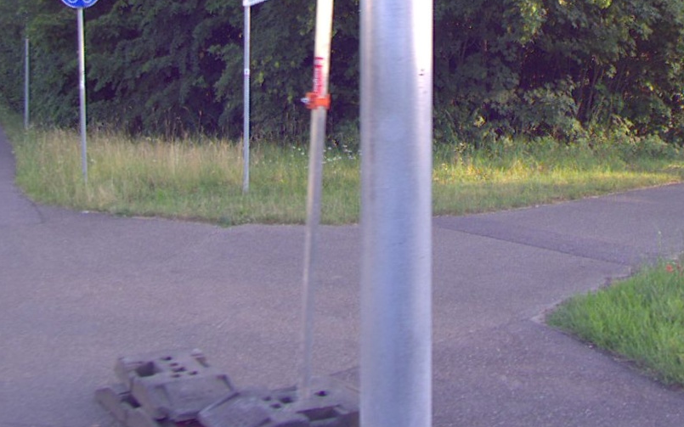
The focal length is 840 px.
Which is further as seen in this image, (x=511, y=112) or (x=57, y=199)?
(x=511, y=112)

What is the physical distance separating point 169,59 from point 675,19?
10.5m

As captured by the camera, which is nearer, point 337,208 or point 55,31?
point 337,208

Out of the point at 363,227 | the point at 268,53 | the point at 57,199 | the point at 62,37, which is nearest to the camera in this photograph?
the point at 363,227

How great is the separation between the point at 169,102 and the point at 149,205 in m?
8.68

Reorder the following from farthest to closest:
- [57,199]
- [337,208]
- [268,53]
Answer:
[268,53], [57,199], [337,208]

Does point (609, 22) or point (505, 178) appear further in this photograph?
point (609, 22)

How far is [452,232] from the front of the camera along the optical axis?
8625 millimetres

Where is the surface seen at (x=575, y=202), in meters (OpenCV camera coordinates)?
(2.91, -0.16, 10.86)

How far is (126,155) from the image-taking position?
42.2ft

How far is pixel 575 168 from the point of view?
44.5 ft

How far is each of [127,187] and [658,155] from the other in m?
10.6

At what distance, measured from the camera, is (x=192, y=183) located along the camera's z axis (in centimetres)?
1056

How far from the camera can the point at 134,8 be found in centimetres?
1878

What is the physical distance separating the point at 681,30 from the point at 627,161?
3997 millimetres

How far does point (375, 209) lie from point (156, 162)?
3.43 metres

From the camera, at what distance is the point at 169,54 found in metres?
17.5

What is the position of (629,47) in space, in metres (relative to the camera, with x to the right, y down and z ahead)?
(5.64, -3.15, 16.68)

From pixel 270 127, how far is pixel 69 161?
4.56 meters

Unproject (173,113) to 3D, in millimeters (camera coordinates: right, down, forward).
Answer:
(-3650, -2068, 17932)

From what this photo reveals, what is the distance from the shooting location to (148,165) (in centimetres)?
1088

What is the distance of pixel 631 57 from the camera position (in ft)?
60.2

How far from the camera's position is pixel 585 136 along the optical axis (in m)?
16.1
